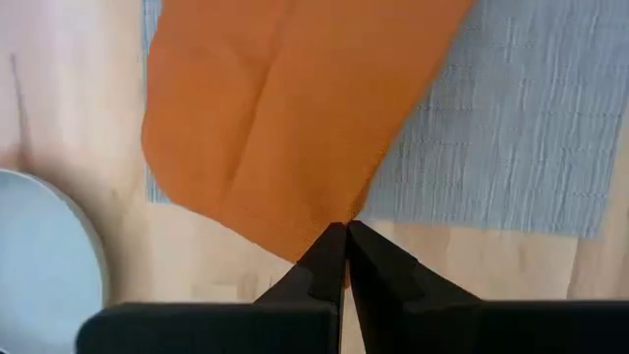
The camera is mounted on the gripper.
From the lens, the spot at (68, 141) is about 11.9 in away.
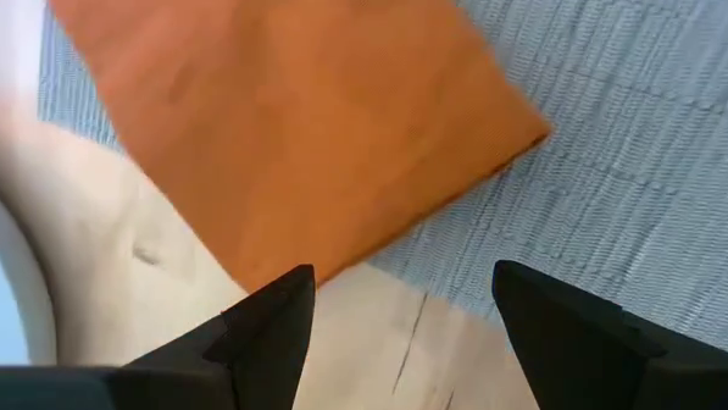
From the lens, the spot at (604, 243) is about 4.9 in away.
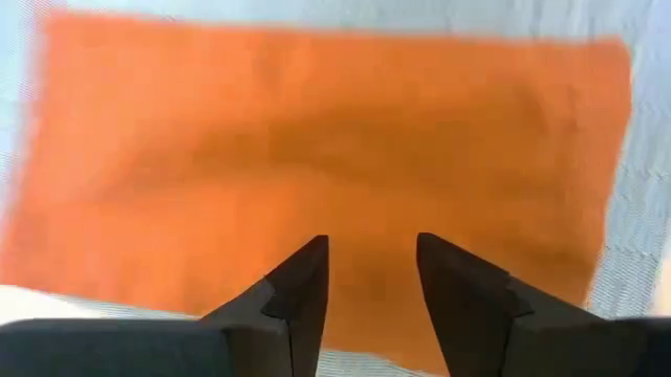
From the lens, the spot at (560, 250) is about 5.2 in away.
